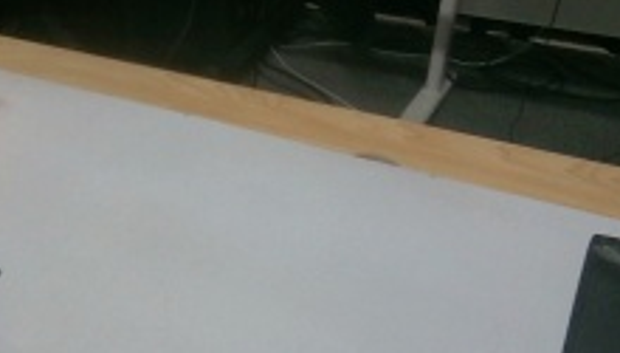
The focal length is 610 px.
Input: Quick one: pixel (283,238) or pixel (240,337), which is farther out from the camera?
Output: pixel (283,238)
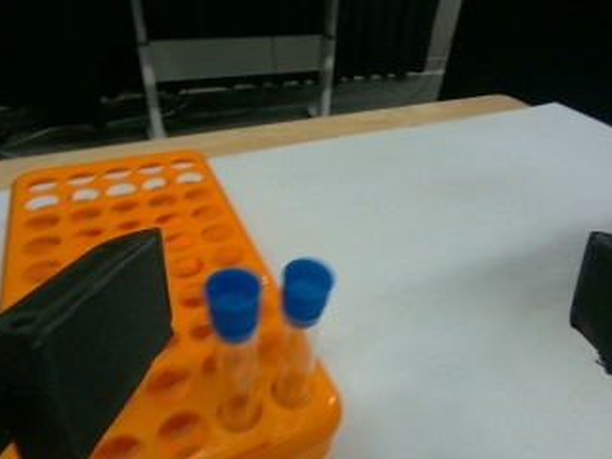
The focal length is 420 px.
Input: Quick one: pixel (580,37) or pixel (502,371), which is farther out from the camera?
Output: pixel (580,37)
